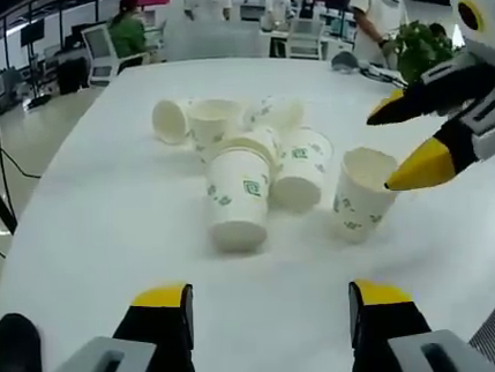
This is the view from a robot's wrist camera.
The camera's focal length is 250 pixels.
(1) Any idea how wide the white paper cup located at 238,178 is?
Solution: 5.3 centimeters
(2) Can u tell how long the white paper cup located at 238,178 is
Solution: 10.2 centimeters
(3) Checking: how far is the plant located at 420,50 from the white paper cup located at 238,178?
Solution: 76.7 centimeters
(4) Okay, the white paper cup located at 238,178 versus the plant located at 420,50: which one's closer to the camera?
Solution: the white paper cup
